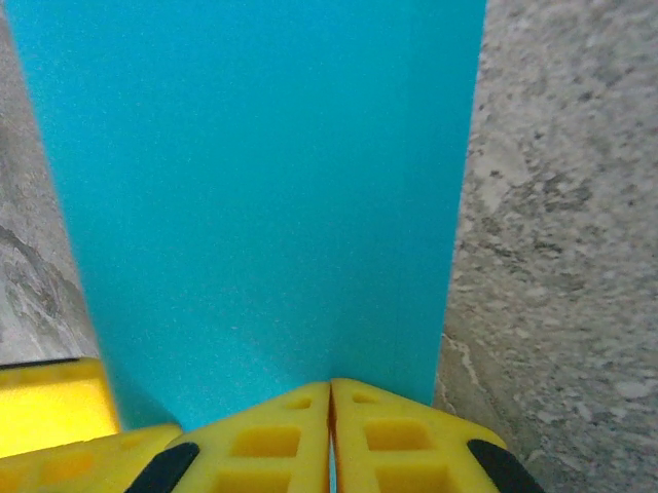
Input: I'd like the distance from the camera to point <475, 432>. Use mm.
Output: 66
Input: What depth does the camera see point <348, 365> at, in mm?
Output: 87
Input: Which one's nearer, point <269, 419> or point <124, 155>?
Output: point <269, 419>
